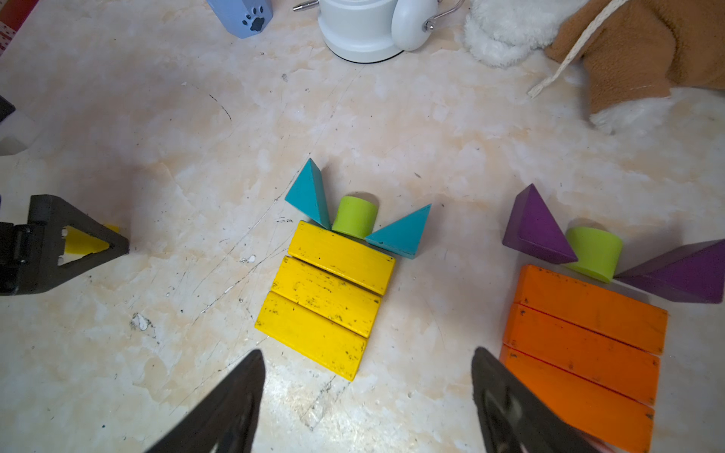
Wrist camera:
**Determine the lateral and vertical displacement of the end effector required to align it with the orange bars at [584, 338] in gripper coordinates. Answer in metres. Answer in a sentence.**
Aligning the claw with the orange bars at [584, 338] in the gripper's own frame takes 0.151 m right and 0.056 m down.

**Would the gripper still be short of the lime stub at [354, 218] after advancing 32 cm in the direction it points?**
No

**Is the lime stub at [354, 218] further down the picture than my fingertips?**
No.

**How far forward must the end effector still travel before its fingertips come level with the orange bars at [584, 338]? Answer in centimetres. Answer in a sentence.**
The gripper's remaining advance to be level with the orange bars at [584, 338] is 6.2 cm.

